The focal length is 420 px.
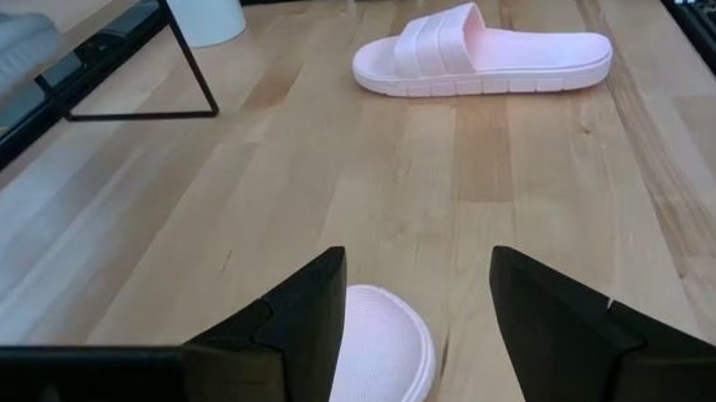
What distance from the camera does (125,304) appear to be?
310 millimetres

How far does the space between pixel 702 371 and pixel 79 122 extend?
63.1cm

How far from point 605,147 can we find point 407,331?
0.801 ft

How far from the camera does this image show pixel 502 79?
1.327 feet

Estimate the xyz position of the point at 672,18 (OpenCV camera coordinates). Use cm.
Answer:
(36.8, -21.3, 47.3)

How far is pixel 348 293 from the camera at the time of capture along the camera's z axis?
243 mm

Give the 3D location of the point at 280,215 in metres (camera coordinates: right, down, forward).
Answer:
(-0.063, 0.012, 0.348)

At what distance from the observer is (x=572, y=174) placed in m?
0.33

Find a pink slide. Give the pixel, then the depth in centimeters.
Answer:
(375,375), 21.0 centimeters

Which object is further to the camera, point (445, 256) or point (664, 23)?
point (664, 23)

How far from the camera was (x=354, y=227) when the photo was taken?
32.5 centimetres

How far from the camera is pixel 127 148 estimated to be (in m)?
0.47

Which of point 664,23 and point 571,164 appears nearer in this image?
point 571,164

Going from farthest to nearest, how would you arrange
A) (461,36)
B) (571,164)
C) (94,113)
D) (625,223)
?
(94,113), (461,36), (571,164), (625,223)

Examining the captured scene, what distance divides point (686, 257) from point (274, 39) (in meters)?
0.55

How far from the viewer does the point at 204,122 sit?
478 mm

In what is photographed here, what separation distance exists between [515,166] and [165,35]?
61.8 centimetres

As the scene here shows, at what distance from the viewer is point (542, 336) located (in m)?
0.07
